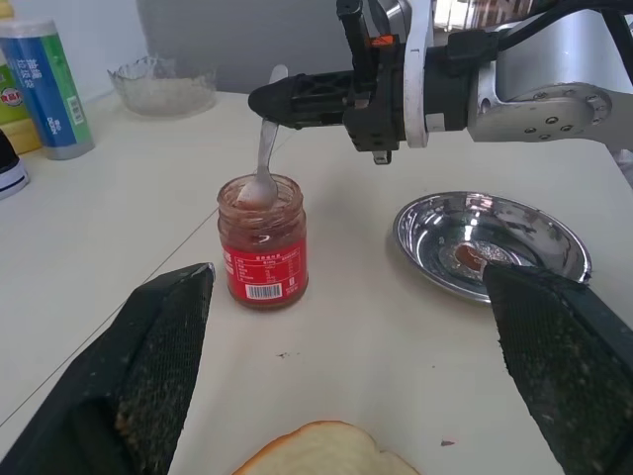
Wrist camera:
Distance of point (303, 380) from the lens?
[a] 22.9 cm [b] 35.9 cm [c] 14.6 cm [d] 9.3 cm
[a]
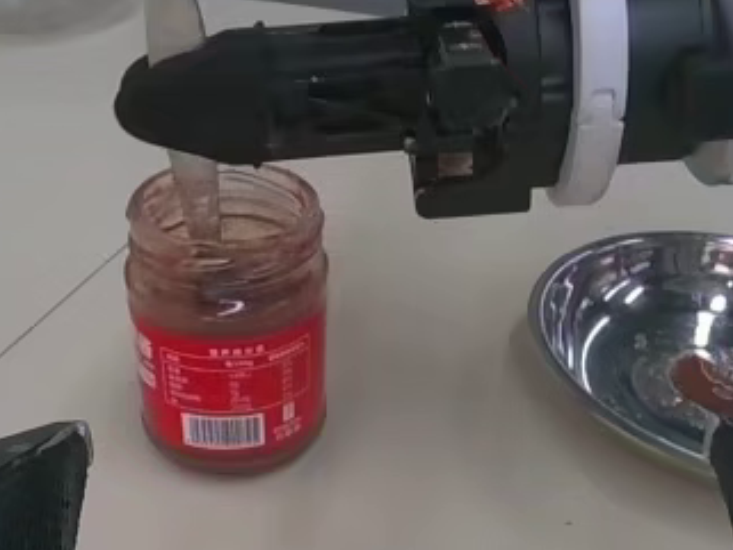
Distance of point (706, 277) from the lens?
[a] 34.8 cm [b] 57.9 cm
[a]
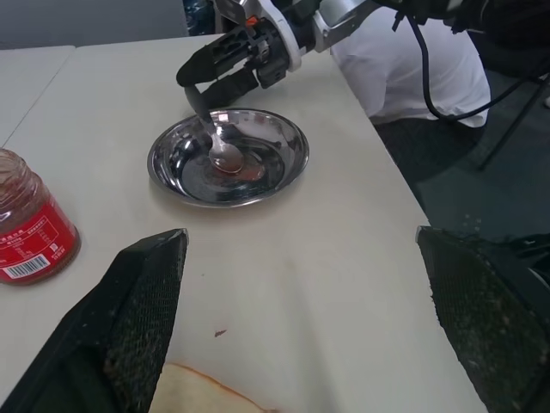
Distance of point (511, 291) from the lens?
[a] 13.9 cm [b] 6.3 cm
[b]
